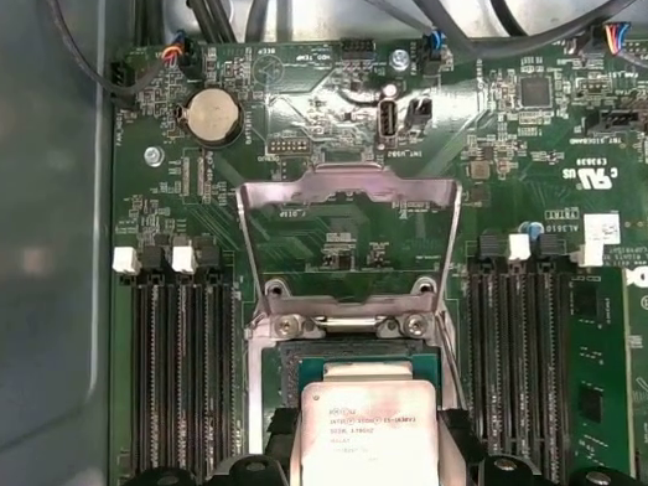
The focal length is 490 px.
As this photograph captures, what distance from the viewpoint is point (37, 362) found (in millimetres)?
149

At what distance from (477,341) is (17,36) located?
175 millimetres

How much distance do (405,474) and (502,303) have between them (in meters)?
0.068

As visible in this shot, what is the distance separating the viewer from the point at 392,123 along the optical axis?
0.175m

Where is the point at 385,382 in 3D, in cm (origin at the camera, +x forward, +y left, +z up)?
(15.8, -2.0, -4.5)

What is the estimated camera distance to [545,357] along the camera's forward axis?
0.571ft

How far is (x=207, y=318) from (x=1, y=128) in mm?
88

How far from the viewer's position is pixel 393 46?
187 mm

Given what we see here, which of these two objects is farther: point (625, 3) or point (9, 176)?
point (625, 3)

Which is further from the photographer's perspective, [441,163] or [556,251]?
[441,163]

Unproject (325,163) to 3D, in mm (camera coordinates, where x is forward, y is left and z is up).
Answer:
(186, -1, 30)

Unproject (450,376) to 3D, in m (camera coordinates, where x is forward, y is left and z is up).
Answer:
(0.177, -0.046, -0.048)

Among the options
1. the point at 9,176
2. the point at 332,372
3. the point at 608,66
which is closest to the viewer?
the point at 9,176

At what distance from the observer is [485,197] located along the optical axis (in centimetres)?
18.2

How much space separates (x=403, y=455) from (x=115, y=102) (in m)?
0.159

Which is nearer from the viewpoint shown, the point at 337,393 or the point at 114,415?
the point at 337,393

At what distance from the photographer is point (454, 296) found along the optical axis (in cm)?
18.0

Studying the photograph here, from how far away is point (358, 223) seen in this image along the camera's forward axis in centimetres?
18.4

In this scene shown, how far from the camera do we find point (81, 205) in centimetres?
17.4

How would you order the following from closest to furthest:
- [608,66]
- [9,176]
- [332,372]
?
[9,176], [332,372], [608,66]

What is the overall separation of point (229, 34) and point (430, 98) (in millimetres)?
87

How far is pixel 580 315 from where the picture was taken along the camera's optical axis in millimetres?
165

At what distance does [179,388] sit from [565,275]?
14.6cm
